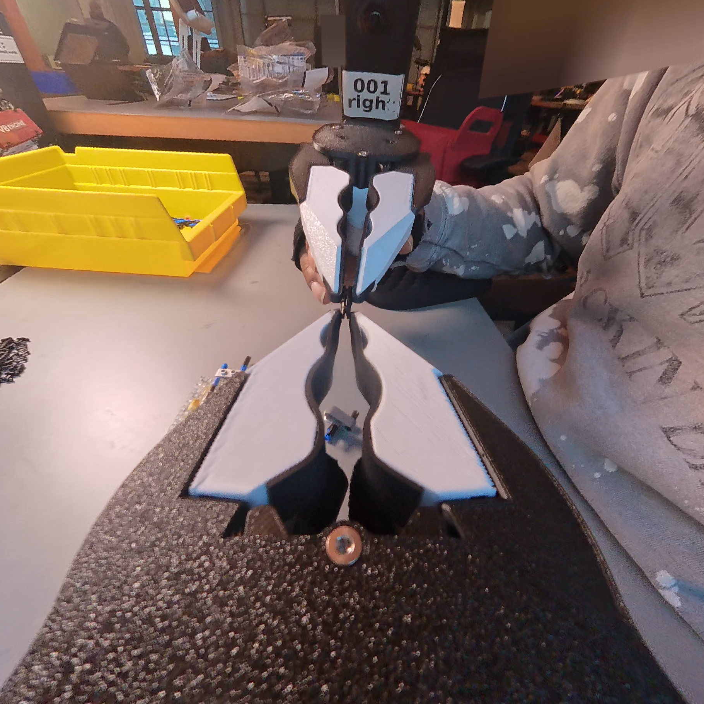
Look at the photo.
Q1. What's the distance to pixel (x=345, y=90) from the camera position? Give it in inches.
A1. 8.0 inches or so.

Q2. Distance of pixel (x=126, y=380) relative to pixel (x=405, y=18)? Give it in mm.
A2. Straight line: 319 millimetres.

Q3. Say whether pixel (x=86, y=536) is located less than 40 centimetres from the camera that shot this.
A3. Yes.

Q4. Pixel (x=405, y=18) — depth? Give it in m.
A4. Approximately 0.165 metres.

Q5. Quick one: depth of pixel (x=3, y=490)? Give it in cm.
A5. I'd estimate 19.6 centimetres.

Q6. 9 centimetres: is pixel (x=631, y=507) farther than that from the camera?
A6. Yes.

